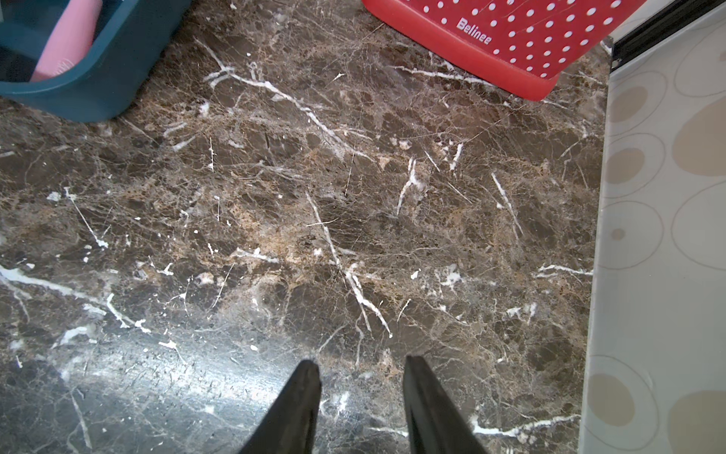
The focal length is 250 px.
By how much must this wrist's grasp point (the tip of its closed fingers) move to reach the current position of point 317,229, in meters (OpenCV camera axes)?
(-0.048, -0.047, 0.181)

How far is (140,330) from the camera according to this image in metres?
0.229

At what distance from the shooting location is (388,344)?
0.276 metres

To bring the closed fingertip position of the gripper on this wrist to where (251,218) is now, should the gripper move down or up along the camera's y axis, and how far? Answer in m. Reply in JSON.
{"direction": "up", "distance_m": 0.058}

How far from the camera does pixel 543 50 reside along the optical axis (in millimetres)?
289

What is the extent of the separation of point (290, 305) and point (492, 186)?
283mm

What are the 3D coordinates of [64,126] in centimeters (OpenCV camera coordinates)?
(-27.8, -8.6, 23.6)

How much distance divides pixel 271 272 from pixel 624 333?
18.93 inches

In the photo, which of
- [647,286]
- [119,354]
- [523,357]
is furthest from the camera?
[647,286]

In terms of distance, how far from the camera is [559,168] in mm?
362

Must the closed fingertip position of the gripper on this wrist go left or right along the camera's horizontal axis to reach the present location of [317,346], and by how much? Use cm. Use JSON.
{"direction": "left", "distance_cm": 4.6}

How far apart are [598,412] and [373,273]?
0.384 metres

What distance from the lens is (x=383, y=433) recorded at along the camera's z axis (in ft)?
0.862

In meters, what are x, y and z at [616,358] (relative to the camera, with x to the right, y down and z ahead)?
(0.358, 0.173, 0.356)

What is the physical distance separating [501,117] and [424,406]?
38.2 cm

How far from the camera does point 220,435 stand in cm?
23.2

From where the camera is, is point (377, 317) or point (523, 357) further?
point (523, 357)

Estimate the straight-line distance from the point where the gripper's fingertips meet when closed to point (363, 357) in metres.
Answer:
0.191

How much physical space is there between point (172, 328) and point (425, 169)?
30.8 centimetres

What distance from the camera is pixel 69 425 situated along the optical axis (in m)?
0.210

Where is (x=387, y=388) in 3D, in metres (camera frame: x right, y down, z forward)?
(0.027, 0.161, 0.269)

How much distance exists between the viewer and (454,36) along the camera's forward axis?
0.996 ft

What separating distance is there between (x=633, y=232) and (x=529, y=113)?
0.758 ft

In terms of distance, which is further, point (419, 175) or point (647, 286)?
point (647, 286)

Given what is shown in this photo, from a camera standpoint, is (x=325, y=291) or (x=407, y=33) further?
(x=407, y=33)

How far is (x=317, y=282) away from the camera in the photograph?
0.879ft

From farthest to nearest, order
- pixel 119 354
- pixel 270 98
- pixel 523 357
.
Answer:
pixel 523 357
pixel 270 98
pixel 119 354
